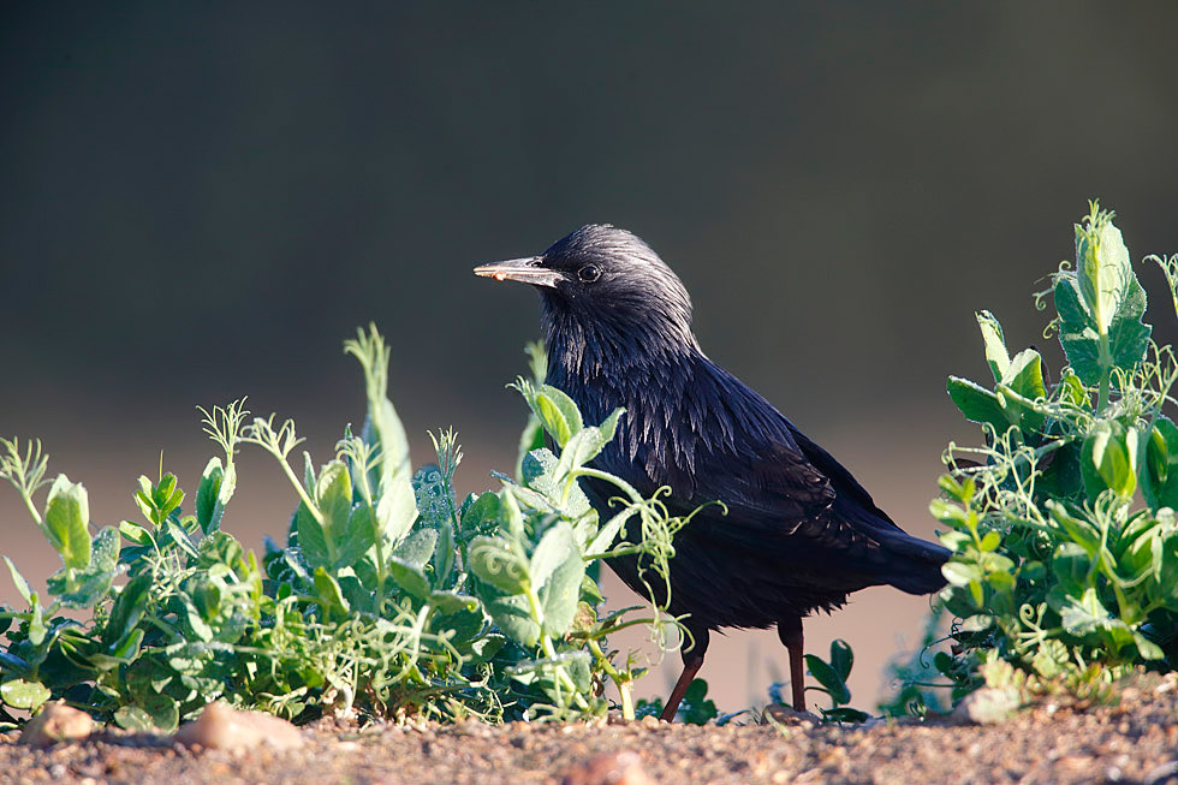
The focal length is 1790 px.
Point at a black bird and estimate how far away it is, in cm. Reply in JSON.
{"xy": [709, 456], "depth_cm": 66.5}
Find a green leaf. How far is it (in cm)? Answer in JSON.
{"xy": [1101, 304], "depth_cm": 56.4}
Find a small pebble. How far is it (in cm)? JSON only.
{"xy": [57, 726], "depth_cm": 51.6}
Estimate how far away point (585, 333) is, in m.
0.740
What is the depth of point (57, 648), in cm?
54.2
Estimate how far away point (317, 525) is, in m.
0.530
